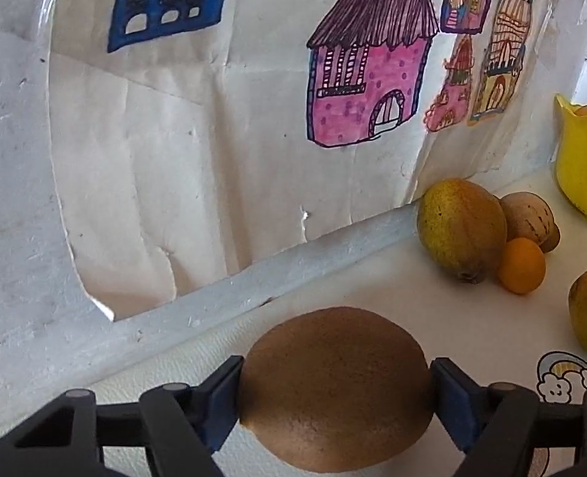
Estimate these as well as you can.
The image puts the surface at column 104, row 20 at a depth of 99 millimeters.
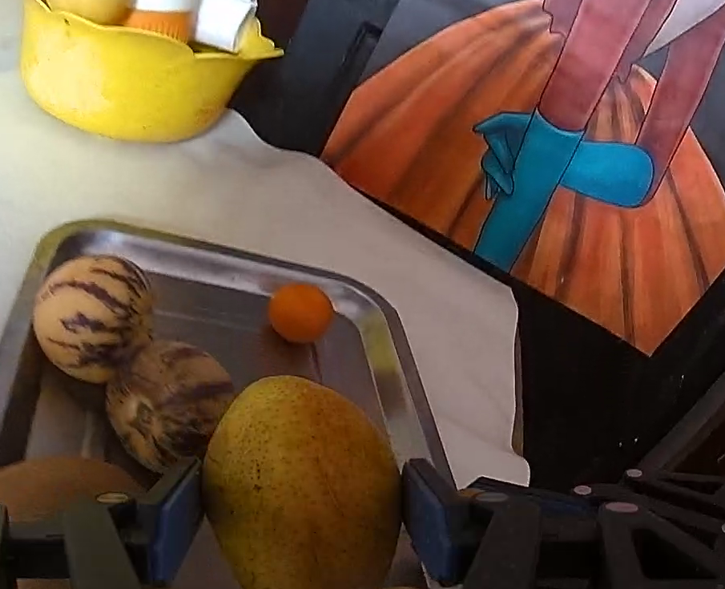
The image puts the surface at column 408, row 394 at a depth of 300 millimeters.
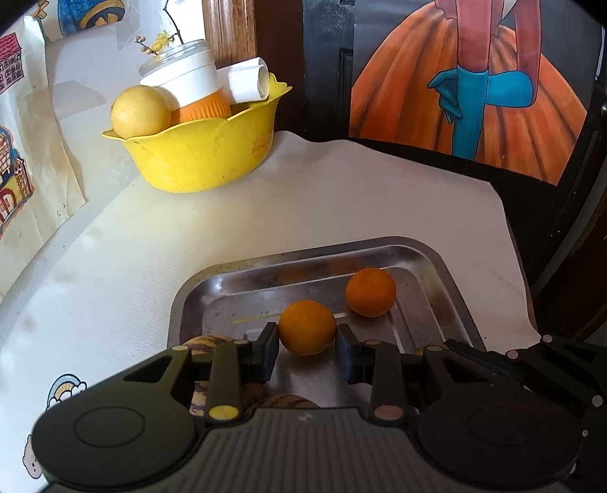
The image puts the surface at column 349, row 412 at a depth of 60 millimeters.
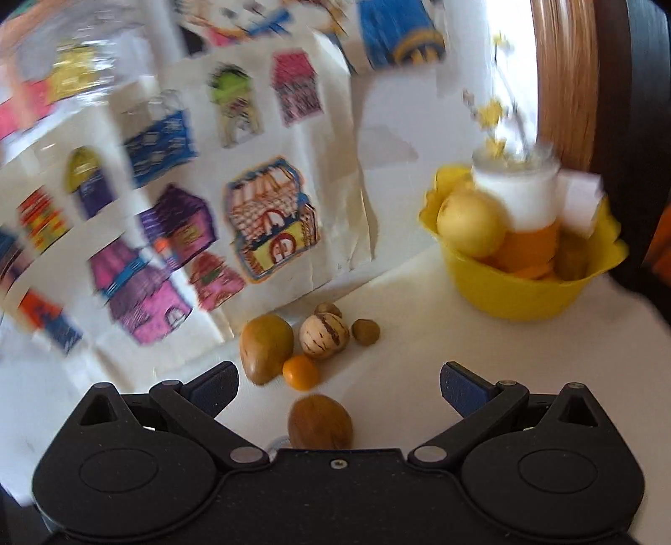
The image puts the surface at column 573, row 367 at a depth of 236 millimeters.
